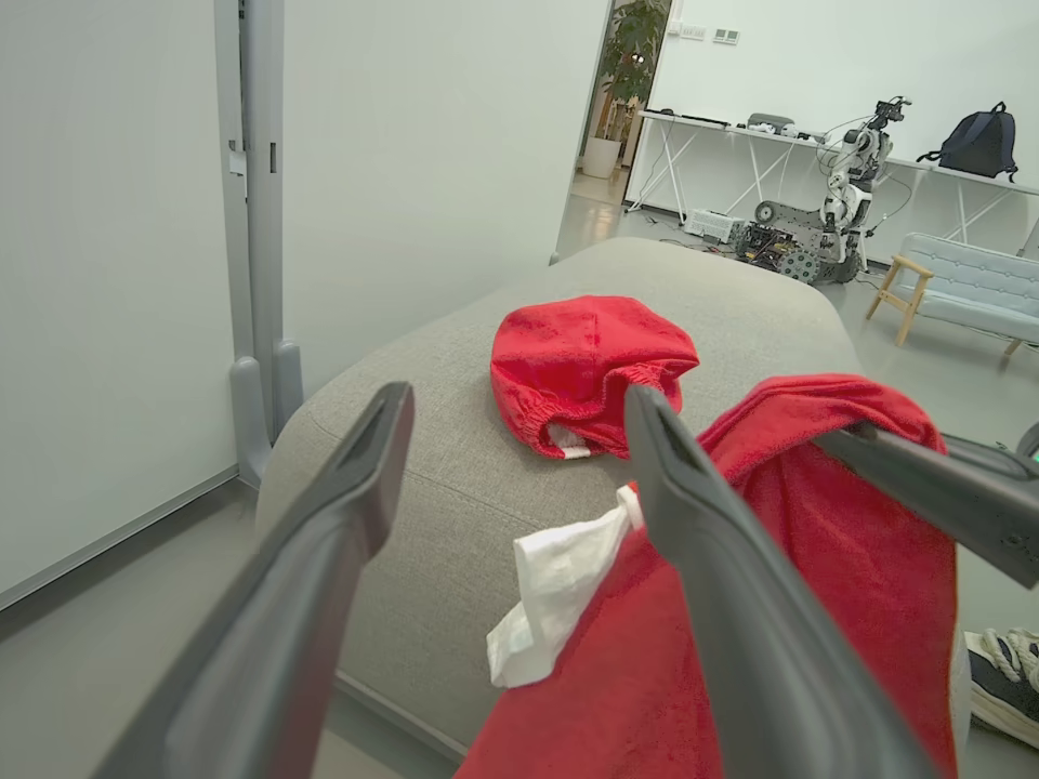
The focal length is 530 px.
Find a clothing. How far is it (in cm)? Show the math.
Pixel: (581, 347)
Opposite edges: (491, 378), (680, 375)
Size in pixels = √((680 − 491)² + (378 − 375)²) = 189 px
Physical size ≈ 13.6 cm
Depth = focal length × physical size ÷ size in pixels = 530 × 13.6 ÷ 189 = 38.1 cm
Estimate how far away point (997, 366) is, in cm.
208.7
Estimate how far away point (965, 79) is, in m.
2.796
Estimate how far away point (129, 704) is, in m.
0.492
